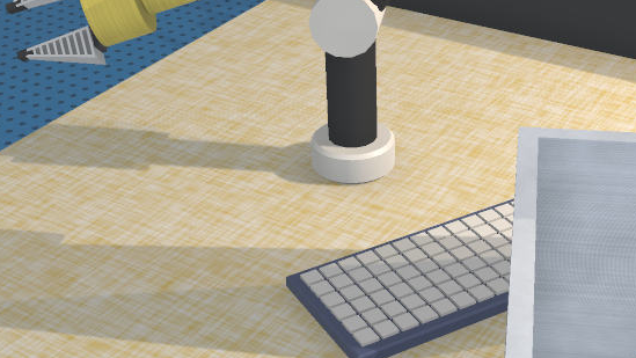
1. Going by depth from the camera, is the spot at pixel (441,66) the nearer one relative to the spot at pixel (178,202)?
No
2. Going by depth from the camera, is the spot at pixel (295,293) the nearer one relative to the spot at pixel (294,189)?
Yes
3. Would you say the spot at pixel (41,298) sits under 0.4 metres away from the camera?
No
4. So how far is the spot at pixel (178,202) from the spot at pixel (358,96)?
~0.210 metres
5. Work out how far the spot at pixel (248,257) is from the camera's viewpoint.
~1.035 metres
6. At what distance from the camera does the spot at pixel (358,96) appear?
~1.105 metres
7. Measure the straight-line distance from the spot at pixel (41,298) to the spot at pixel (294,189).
~0.281 metres
